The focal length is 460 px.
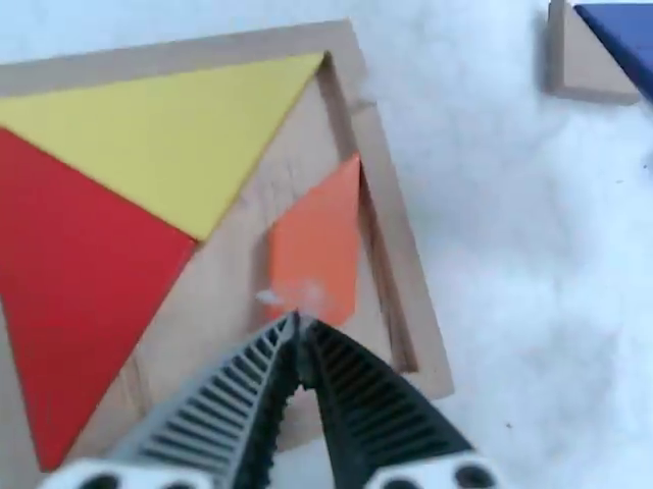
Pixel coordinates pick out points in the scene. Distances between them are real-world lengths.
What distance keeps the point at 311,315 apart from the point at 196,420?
0.048 metres

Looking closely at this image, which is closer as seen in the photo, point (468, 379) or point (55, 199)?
point (55, 199)

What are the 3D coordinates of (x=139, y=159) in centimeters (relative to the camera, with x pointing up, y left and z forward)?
(2.3, 5.0, 12.4)

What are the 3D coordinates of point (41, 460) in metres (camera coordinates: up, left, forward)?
(-0.054, 0.071, 0.115)

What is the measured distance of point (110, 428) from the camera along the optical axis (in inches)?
4.86

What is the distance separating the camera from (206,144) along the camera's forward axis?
127mm

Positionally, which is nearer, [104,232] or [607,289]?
[104,232]

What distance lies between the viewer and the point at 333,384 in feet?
0.329

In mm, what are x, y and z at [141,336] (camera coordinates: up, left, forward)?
(-25, 50, 125)

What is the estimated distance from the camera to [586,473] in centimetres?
15.3

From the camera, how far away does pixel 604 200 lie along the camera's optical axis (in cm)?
16.4

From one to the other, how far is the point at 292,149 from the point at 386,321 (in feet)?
0.196

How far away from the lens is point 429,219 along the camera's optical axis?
0.151 m

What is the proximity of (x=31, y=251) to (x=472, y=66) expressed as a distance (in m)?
0.146

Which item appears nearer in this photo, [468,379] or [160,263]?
[160,263]

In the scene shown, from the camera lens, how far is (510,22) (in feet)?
0.537

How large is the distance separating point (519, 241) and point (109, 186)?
0.420 feet

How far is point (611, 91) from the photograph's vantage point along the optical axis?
0.533 feet

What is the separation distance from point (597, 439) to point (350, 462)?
0.383 ft

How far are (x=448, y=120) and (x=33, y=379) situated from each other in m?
0.143

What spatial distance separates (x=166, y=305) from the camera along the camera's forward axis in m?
0.130
